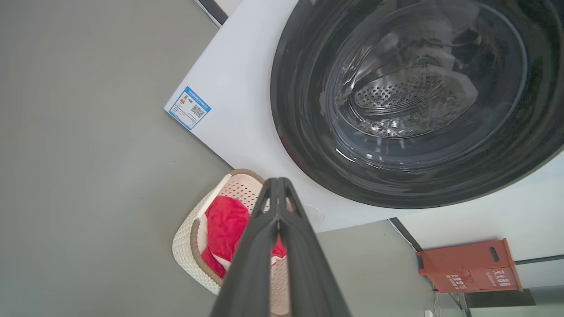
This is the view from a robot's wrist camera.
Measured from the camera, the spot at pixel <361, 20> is 13.9 in away.
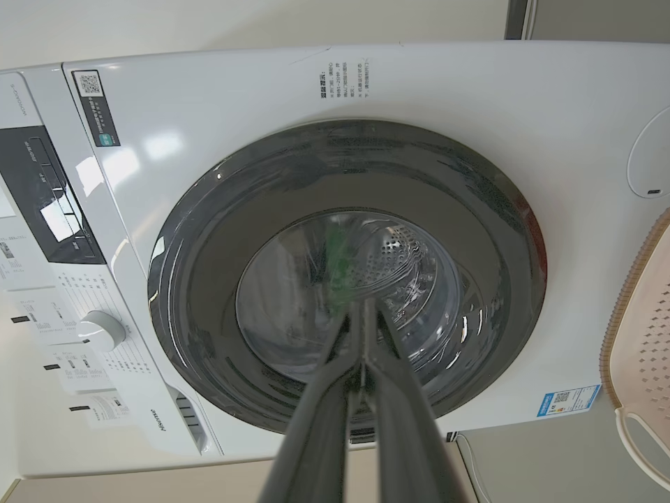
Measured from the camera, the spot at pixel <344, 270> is 20.2 in away.
